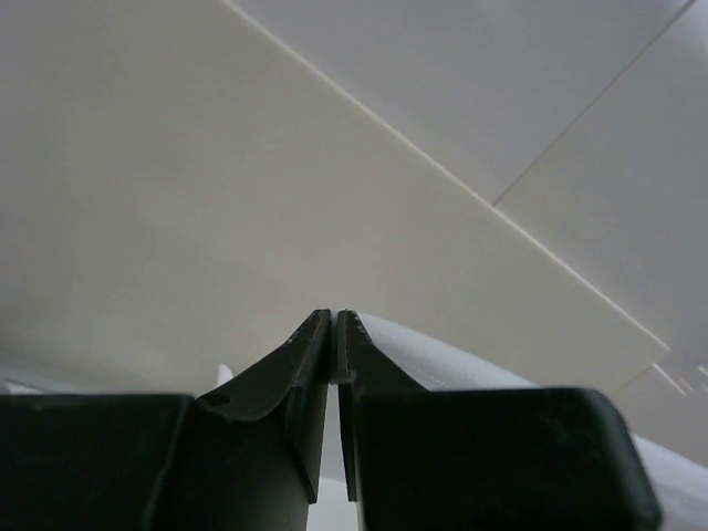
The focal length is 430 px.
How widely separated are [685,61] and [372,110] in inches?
15.51

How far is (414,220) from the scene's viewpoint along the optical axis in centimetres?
56.3

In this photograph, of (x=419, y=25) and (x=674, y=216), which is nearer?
(x=419, y=25)

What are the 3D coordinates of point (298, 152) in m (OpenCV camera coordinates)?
(-0.054, -0.135, 0.487)

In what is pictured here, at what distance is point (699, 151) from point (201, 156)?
66.2cm

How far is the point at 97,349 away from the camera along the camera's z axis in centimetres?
59.6

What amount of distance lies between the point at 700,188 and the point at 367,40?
0.54 meters

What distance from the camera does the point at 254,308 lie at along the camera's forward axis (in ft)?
1.96

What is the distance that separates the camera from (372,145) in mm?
499

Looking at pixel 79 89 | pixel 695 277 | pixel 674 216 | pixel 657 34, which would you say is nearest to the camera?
pixel 79 89

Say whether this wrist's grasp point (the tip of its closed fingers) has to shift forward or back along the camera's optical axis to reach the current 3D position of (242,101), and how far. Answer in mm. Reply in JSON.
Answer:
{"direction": "forward", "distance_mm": 298}

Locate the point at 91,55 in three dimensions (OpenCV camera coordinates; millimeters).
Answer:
(-240, -204, 402)

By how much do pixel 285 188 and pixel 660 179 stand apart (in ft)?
1.74

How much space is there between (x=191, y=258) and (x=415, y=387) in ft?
1.65

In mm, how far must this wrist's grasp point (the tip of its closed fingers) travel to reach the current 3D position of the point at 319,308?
469

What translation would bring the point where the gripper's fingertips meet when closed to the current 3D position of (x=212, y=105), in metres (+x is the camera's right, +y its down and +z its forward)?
(-0.133, -0.189, 0.296)

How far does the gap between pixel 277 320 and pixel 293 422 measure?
546 millimetres

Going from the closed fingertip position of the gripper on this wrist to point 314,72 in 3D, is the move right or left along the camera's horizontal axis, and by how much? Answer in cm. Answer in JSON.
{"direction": "left", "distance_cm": 2.8}

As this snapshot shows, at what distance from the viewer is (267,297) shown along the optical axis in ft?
1.94

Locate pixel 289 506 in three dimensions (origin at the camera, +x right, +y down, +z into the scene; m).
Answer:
(-0.011, 0.044, 0.081)

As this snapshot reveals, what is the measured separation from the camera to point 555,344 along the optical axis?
747 mm

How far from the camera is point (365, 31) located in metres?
0.44

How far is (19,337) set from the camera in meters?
0.57

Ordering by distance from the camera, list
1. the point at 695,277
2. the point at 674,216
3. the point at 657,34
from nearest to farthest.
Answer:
the point at 657,34 → the point at 674,216 → the point at 695,277

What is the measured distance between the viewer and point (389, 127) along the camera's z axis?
1.621ft

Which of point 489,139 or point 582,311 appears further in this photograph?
point 582,311

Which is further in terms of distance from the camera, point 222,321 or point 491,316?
point 491,316
